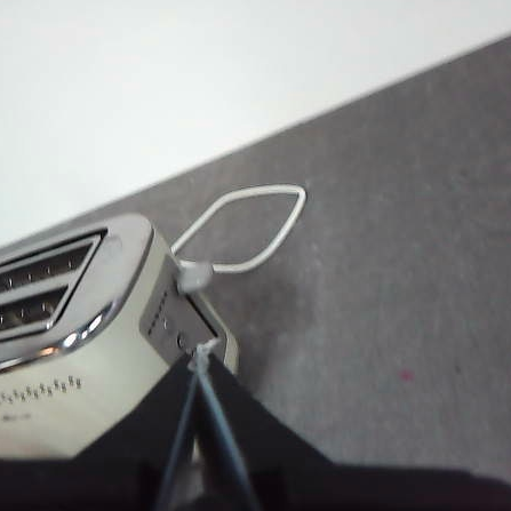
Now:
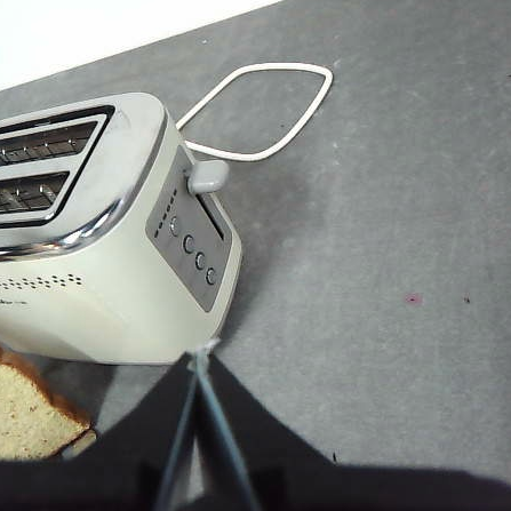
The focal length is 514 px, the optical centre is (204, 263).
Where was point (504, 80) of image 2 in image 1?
[457, 176]
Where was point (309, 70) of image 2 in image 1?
[284, 192]
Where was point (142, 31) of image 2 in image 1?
[137, 178]
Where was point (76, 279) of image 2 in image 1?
[75, 382]
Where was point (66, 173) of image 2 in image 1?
[65, 287]
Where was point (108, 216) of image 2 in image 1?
[101, 317]
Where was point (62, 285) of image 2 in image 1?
[63, 390]
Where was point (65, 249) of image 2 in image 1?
[64, 352]
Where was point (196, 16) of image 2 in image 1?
[182, 161]
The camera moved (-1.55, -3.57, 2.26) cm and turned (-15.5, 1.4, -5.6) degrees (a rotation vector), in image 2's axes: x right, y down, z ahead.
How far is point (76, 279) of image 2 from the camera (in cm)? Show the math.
In image 1: (75, 382)
Lens distortion: small
With the camera's turn undone = (75, 382) rotated by (15.5, -1.4, 5.6) degrees = (60, 228)
Parallax in y = 228 - 279 = -51 px
Pixels from centre = 228 - 263 = -35 px
Depth = (focal length · move down - pixels from centre · move ahead) / parallax = (514 · (-3.57) - (-35) · 2.26) / (-51) = (-1834.98 - (-79.1)) / (-51) = -1755.88 / (-51) = 34.4 cm
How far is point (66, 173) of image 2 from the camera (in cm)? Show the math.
In image 1: (65, 287)
Lens distortion: small
With the camera's turn undone = (65, 287) rotated by (15.5, -1.4, 5.6) degrees = (52, 131)
Parallax in y = 131 - 173 = -42 px
Pixels from centre = 131 - 263 = -132 px
Depth = (focal length · move down - pixels from centre · move ahead) / parallax = (514 · (-3.57) - (-132) · 2.26) / (-42) = (-1834.98 - (-298.32)) / (-42) = -1536.66 / (-42) = 36.6 cm
